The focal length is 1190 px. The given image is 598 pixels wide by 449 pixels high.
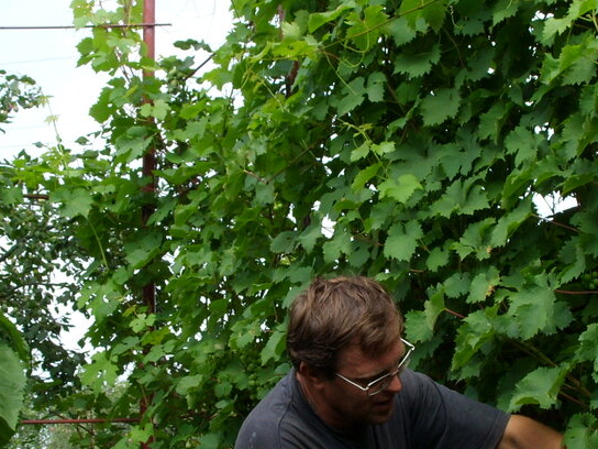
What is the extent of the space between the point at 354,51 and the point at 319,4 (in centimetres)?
41

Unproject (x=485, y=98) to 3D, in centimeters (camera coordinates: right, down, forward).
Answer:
(48, -32, 306)

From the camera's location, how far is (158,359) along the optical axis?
15.5ft

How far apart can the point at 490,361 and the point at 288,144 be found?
1.13 m

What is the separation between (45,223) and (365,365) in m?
6.36

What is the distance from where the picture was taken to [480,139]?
9.99 feet

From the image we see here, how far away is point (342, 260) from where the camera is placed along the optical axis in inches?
141

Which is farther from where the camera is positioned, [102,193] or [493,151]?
[102,193]

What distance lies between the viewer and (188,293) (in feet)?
14.5

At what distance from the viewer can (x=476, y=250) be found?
2882mm

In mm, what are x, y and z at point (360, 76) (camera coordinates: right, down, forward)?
(174, -421, 3398)

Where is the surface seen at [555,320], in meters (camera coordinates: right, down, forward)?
(0.58, 0.22, 2.70)

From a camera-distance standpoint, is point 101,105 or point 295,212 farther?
point 101,105

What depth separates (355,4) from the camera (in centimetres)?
327

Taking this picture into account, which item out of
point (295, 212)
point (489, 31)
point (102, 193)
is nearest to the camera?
point (489, 31)

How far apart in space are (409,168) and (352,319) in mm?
771

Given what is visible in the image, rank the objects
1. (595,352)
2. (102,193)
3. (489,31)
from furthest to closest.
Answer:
(102,193)
(489,31)
(595,352)

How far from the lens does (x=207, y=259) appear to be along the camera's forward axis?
430 cm

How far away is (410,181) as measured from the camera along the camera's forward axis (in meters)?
3.05

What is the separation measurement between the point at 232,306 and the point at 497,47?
166 centimetres

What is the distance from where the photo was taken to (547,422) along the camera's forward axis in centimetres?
306

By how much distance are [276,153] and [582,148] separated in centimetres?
136

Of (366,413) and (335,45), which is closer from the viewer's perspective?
(366,413)
